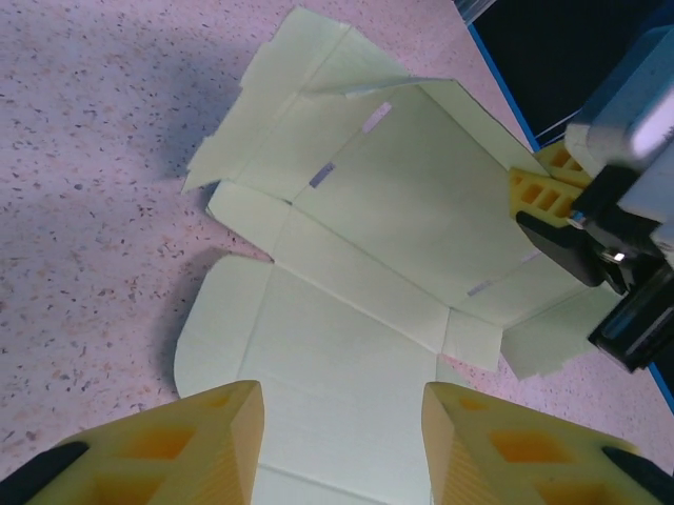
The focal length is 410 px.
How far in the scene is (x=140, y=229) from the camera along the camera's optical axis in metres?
0.20

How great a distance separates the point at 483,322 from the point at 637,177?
236 millimetres

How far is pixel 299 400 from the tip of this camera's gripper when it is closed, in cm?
12.9

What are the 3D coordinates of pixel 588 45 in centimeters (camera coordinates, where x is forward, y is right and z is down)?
(59.4, 36.8, -30.2)

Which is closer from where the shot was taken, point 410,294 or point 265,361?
point 265,361

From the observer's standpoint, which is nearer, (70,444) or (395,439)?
(70,444)

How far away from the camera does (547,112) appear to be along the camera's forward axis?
644 millimetres

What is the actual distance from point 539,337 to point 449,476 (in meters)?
0.26

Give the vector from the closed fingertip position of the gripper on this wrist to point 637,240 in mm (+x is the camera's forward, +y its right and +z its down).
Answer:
(22, 84, -37)

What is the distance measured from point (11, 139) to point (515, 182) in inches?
9.29

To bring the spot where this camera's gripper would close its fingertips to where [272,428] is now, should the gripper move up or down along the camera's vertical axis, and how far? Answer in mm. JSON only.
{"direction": "down", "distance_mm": 52}

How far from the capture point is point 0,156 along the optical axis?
17.2 cm

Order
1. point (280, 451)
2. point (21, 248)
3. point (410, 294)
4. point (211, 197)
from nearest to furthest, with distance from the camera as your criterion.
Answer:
point (21, 248) → point (280, 451) → point (211, 197) → point (410, 294)

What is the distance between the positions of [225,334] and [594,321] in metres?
0.23

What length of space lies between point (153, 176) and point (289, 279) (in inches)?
3.60

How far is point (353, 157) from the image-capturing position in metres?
0.23

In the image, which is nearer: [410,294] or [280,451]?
[280,451]

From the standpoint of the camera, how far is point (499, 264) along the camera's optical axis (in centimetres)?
27.3

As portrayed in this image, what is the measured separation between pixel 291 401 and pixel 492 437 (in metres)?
0.16

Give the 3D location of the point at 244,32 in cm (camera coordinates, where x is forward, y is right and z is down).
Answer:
(30.3, -6.9, -16.4)

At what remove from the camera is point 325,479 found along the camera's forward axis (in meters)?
0.20

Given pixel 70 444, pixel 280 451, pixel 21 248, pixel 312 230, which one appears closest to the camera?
pixel 70 444

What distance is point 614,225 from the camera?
0.378ft

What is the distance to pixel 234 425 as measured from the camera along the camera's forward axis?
7.2 cm

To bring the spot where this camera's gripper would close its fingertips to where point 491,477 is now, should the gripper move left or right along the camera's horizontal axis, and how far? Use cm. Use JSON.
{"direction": "right", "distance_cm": 2.0}

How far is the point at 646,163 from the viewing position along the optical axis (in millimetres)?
98

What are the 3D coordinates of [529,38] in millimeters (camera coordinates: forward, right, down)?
(648, 307, -341)
